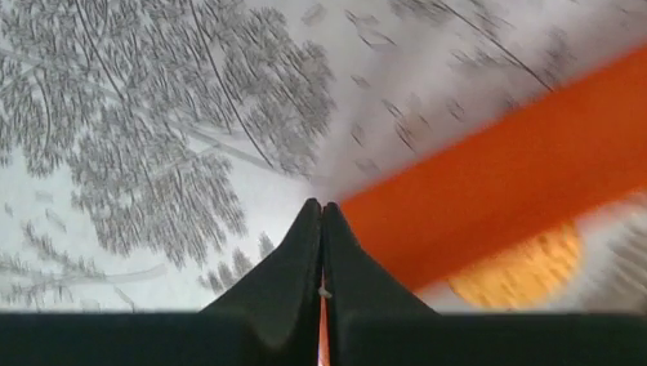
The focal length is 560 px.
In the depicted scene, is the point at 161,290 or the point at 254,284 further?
the point at 161,290

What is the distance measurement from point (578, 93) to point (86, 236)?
6.86 inches

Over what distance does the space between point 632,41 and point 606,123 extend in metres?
0.033

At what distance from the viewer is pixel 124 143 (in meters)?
0.184

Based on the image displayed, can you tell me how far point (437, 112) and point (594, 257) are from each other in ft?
0.265

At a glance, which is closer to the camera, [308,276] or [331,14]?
[308,276]

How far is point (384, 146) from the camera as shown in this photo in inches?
7.30

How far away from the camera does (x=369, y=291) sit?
0.295ft

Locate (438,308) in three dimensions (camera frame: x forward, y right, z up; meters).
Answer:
(0.204, 0.042, -0.045)

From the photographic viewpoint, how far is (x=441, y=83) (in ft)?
0.574

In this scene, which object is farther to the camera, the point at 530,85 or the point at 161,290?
the point at 161,290

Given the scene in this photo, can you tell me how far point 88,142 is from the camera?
0.184 metres

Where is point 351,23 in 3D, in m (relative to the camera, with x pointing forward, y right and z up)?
(0.166, 0.008, 0.049)

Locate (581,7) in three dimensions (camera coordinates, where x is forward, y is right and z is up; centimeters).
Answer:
(16.4, 7.9, 5.4)

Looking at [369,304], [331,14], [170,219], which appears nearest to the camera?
[369,304]

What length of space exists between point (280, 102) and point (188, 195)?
4.7cm

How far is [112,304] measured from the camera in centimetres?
21.6

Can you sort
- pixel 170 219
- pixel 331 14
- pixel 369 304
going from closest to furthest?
pixel 369 304 < pixel 331 14 < pixel 170 219

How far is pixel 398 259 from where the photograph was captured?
158 millimetres

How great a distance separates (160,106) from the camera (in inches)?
7.02

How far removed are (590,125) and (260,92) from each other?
100 millimetres

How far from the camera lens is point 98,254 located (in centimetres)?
20.6
